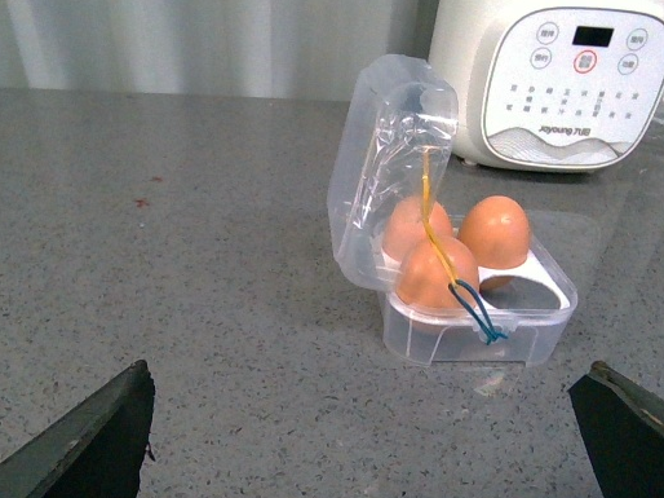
How much up-down offset separates the white kitchen appliance near (554,44) from the TCP's approach line in the tool frame? (in inches)
Answer: 0.8 inches up in the wrist view.
Tell me whether the white kitchen appliance near (554,44) sits left of the fingers. (yes/no)
Answer: No
is it lined up with the egg near (494,230) within 2 inches or not
(yes/no)
Answer: No
Please estimate how far the egg near (494,230) lies ahead of the gripper tips along its pointing axis. (in inches)
Answer: The egg near (494,230): 7.1 inches.
After going 26 inches forward, am I still short of the white kitchen appliance near (554,44)? (yes/no)
Answer: No
